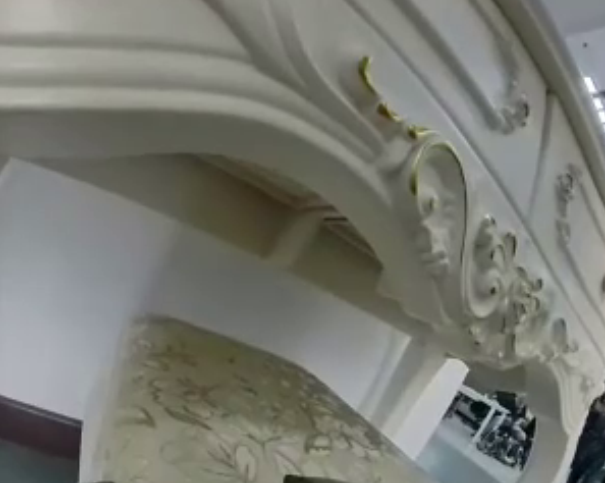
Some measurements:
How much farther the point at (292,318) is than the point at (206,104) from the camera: 0.52 metres.
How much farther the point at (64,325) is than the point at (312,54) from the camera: 0.34 metres.
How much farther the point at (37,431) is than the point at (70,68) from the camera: 0.33 metres.
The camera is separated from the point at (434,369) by 0.67 metres.
